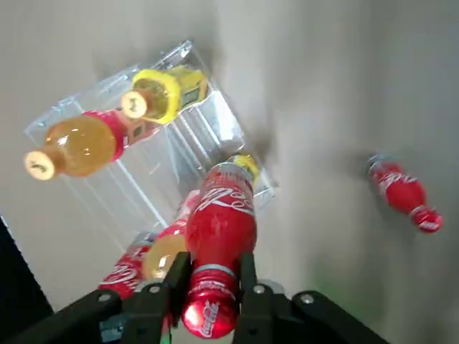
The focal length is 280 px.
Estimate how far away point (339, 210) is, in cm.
54.5
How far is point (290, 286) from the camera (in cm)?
64.3
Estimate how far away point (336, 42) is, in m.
0.431
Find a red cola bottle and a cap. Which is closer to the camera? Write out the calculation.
Red cola bottle: pixel (220, 232), depth ≈ 16.0 cm
Cap: pixel (45, 163), depth ≈ 25.3 cm
Compare the depths: 16.0 < 25.3
Closer to the camera: red cola bottle
